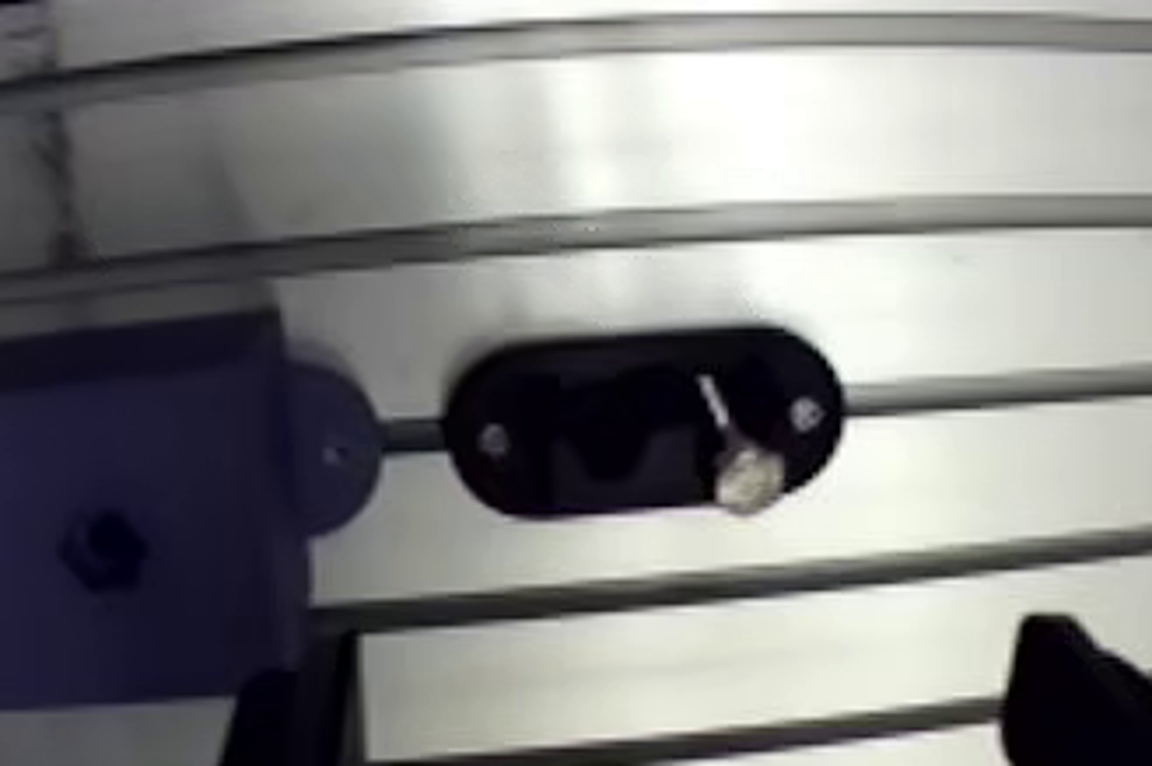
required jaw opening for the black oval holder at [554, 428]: 4.6 centimetres
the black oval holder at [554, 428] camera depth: 33.9 centimetres
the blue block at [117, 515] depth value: 29.0 centimetres
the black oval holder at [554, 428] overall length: 10.4 centimetres
